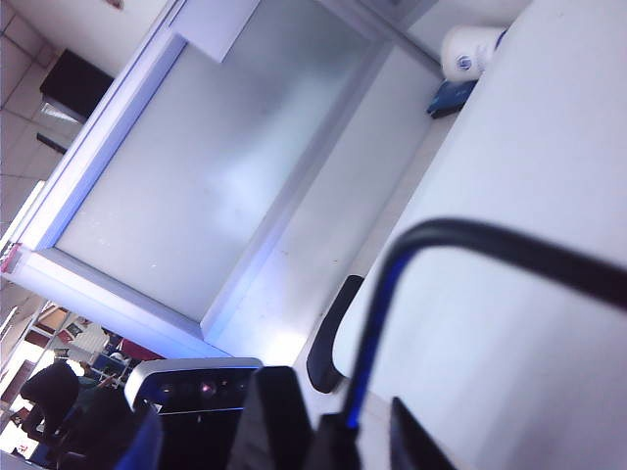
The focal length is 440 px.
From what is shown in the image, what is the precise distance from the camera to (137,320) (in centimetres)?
64.4

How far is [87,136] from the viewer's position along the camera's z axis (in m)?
0.63

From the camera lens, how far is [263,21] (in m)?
0.70

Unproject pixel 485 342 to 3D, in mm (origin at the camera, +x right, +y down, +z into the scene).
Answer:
(105, 69, 282)

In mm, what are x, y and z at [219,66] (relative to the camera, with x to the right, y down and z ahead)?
(-154, -260, 693)

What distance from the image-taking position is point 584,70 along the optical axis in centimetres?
34.9

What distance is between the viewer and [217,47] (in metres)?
0.66

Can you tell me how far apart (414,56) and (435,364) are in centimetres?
58.8

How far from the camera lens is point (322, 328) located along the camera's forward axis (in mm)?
620

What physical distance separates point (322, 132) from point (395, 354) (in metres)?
0.46

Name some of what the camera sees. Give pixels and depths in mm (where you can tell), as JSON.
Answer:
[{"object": "data cable", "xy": [490, 244]}, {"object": "white roll", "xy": [470, 50], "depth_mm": 580}]

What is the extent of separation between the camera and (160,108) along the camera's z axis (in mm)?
675

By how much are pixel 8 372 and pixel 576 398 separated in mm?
4012

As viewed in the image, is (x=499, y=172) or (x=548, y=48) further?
(x=548, y=48)

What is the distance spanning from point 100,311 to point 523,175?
1.870ft

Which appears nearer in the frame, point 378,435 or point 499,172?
point 499,172

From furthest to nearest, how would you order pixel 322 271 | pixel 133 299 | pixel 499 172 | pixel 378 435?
pixel 322 271 > pixel 133 299 > pixel 378 435 > pixel 499 172

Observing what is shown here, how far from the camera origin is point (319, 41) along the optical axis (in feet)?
2.41
